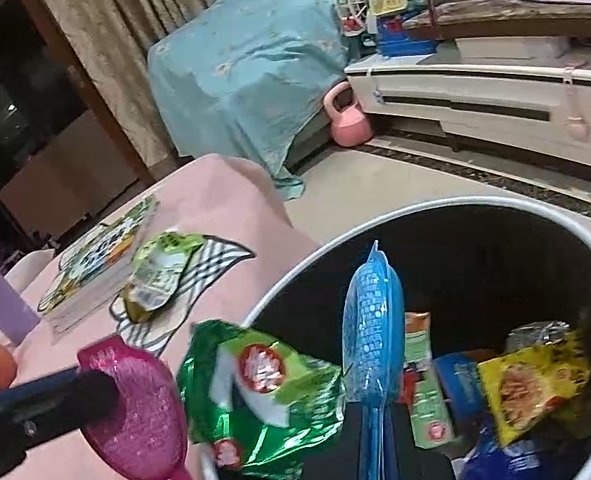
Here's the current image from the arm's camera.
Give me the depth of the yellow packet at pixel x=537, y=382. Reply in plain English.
It's roughly 18.5 centimetres from the lens.
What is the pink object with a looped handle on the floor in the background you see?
A kettlebell
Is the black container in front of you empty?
No, it holds packets.
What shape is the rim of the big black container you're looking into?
Round
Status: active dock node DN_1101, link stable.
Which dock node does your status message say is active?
DN_1101
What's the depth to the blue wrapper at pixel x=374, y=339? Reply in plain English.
About 12.0 centimetres from the camera.
